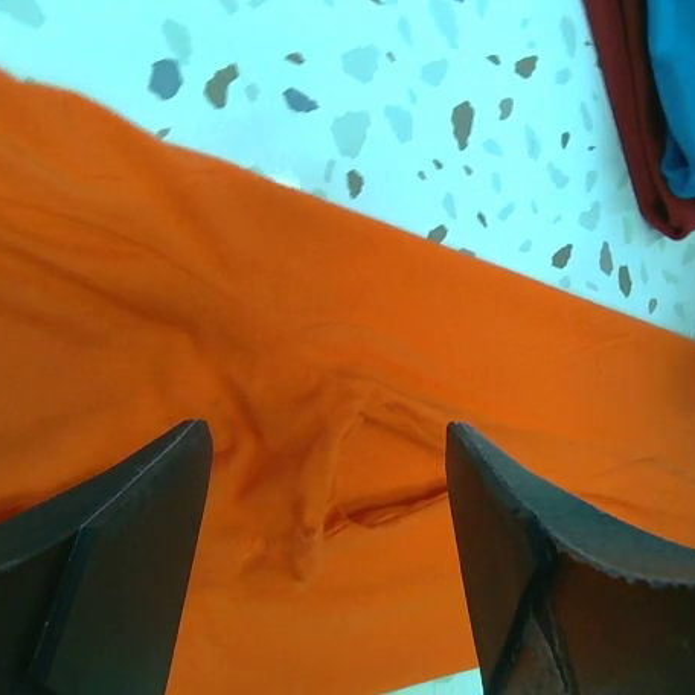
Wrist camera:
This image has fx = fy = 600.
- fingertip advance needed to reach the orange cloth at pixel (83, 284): 7.4 cm
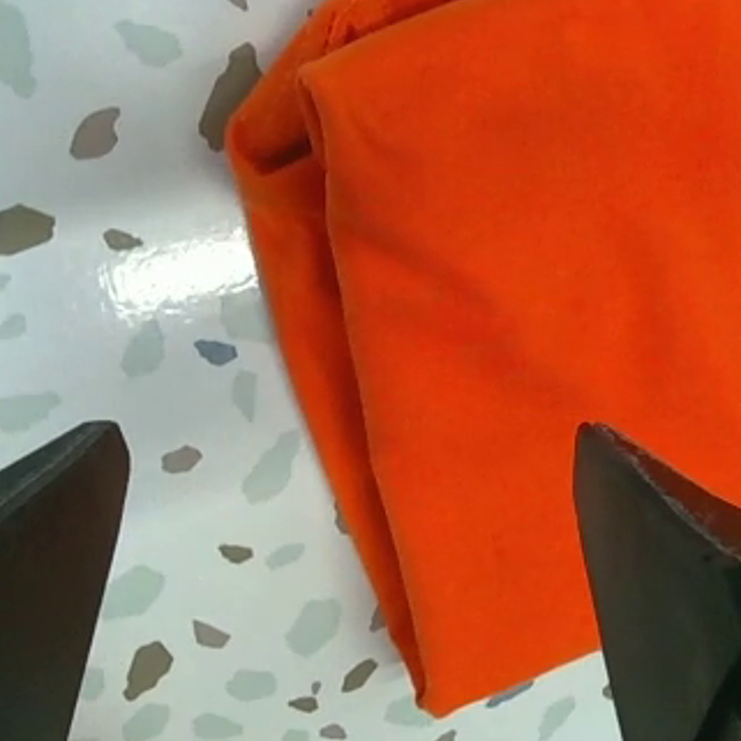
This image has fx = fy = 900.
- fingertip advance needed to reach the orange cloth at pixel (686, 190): 8.7 cm
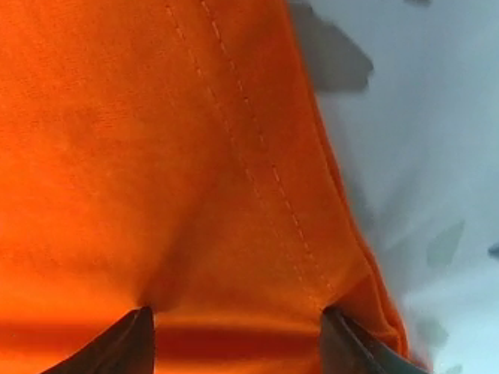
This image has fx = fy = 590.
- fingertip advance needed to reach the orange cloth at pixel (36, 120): 1.0 cm
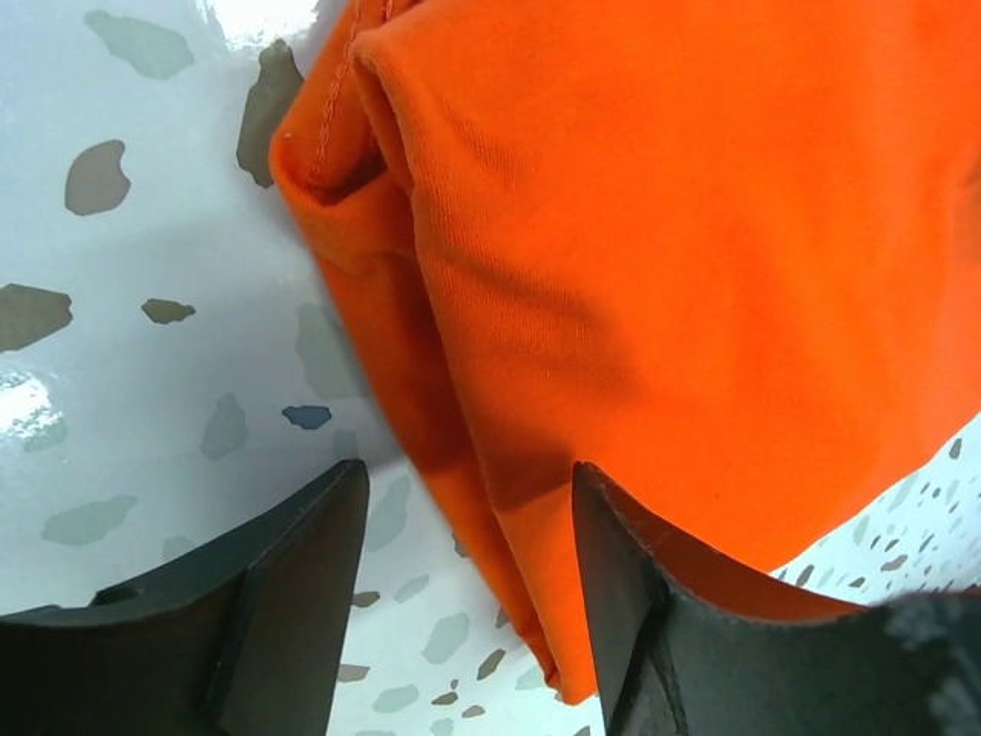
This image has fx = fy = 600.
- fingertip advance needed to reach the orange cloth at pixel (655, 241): 2.7 cm
